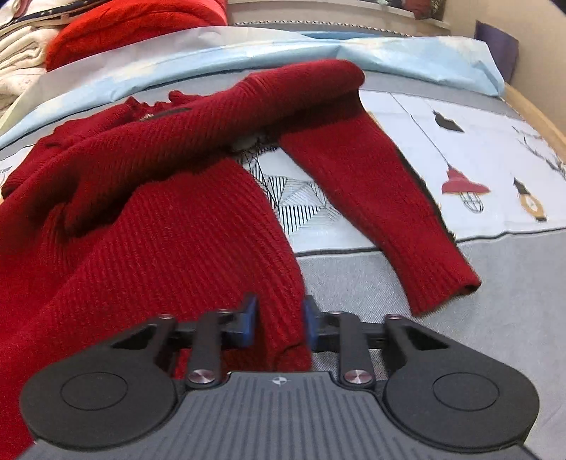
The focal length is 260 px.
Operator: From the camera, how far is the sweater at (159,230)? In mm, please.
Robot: 181 millimetres.
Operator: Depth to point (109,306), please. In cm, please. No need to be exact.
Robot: 14 centimetres.
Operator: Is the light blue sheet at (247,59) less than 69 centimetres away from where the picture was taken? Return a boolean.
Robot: True
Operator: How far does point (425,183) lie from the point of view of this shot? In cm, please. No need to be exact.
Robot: 24 centimetres.
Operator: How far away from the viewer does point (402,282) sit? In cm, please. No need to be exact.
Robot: 18 centimetres.
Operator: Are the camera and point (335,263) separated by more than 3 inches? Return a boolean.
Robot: True
